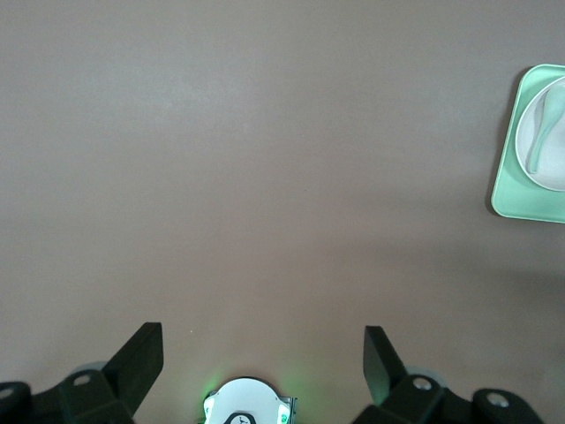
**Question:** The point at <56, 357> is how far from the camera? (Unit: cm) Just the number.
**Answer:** 73.0

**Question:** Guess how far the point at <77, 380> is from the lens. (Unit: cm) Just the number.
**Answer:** 10.4

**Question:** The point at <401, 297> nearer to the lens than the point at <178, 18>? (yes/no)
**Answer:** no

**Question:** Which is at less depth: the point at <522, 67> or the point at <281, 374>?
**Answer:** point at <522, 67>

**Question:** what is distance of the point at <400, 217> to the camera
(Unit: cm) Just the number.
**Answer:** 64.4

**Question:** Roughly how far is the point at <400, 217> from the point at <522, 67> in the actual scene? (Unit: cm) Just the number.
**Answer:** 32.6

